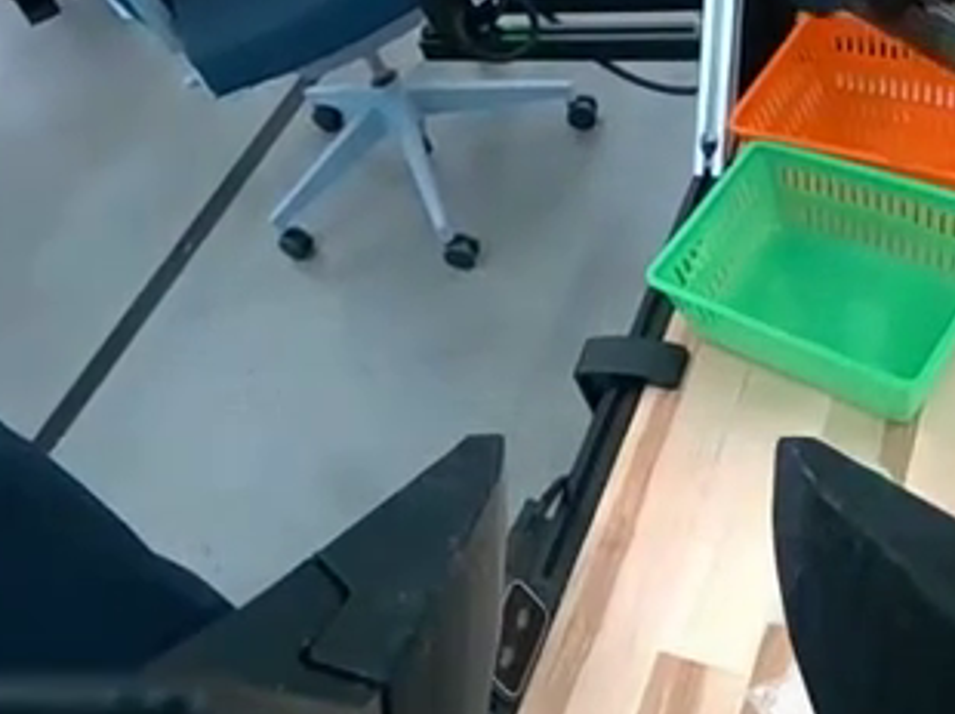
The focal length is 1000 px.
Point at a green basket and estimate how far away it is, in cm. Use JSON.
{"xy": [830, 269], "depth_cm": 55.4}
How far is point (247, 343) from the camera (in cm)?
191.8
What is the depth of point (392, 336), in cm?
181.2
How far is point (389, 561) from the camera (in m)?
0.075
